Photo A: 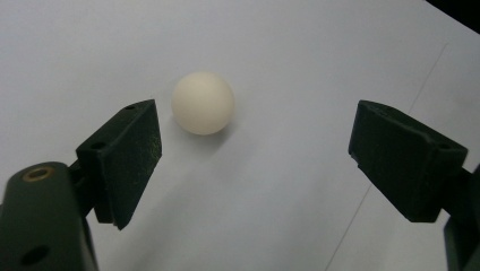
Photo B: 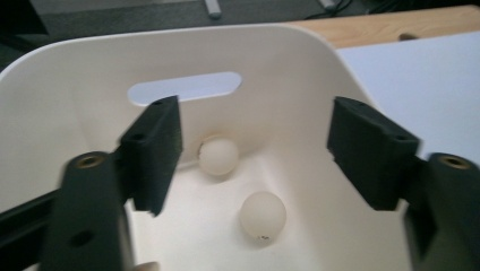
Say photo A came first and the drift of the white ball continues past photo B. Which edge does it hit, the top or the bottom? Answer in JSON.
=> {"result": "the bottom"}
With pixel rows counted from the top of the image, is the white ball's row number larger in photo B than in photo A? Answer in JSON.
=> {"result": "yes"}
